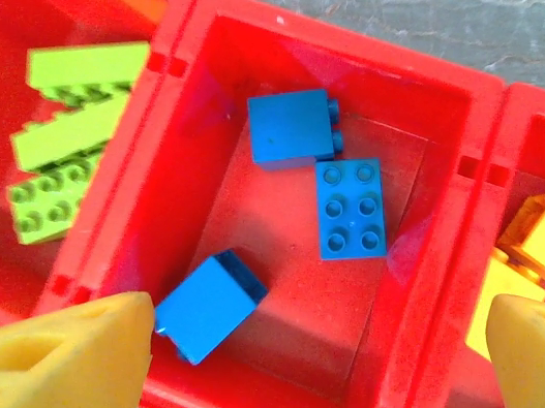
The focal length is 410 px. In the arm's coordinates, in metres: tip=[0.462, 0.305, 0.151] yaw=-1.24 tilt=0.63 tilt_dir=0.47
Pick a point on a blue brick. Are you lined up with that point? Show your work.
Blue brick: pixel (352, 224)
Where the gripper would land if lowered straight down: (345, 269)
Offset right in the picture ≈ 0.005 m
Offset up in the picture ≈ 0.023 m
Picture right, in the arm's axes = (cos(yaw), sin(yaw)) = (cos(-1.24), sin(-1.24)) = (0.325, -0.946)
Picture up, in the arm's axes = (-sin(yaw), cos(yaw)) = (0.946, 0.325)
Move = offset right × picture right + offset up × picture up = 0.005 × (0.325, -0.946) + 0.023 × (0.946, 0.325) = (0.023, 0.003) m
Goal = tip + move = (0.462, 0.305) + (0.023, 0.003) = (0.485, 0.308) m
Length of the move = √(0.023² + 0.003²) = 0.023 m
Lined up (within 0.02 m)? 0.023 ≥ 0.02, so no
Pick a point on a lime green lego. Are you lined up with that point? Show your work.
Lime green lego: pixel (49, 144)
Where the gripper would land if lowered straight down: (345, 269)
Offset right in the picture ≈ -0.144 m
Offset up in the picture ≈ 0.062 m
Picture right, in the arm's axes = (cos(yaw), sin(yaw)) = (cos(-1.24), sin(-1.24)) = (0.325, -0.946)
Picture up, in the arm's axes = (-sin(yaw), cos(yaw)) = (0.946, 0.325)
Move = offset right × picture right + offset up × picture up = -0.144 × (0.325, -0.946) + 0.062 × (0.946, 0.325) = (0.012, 0.156) m
Goal = tip + move = (0.462, 0.305) + (0.012, 0.156) = (0.474, 0.461) m
Length of the move = √(0.012² + 0.156²) = 0.156 m
Lined up (within 0.02 m)? 0.156 ≥ 0.02, so no
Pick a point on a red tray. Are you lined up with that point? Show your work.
Red tray: pixel (335, 341)
Where the gripper would land if lowered straight down: (345, 269)
Offset right in the picture ≈ -0.005 m
Offset up in the picture ≈ -0.036 m
Picture right, in the arm's axes = (cos(yaw), sin(yaw)) = (cos(-1.24), sin(-1.24)) = (0.325, -0.946)
Picture up, in the arm's axes = (-sin(yaw), cos(yaw)) = (0.946, 0.325)
Move = offset right × picture right + offset up × picture up = -0.005 × (0.325, -0.946) + (-0.036) × (0.946, 0.325) = (-0.036, -0.007) m
Goal = tip + move = (0.462, 0.305) + (-0.036, -0.007) = (0.426, 0.298) m
Length of the move = √((-0.036)² + (-0.007)²) = 0.037 m
Lined up (within 0.02 m)? 0.037 ≥ 0.02, so no
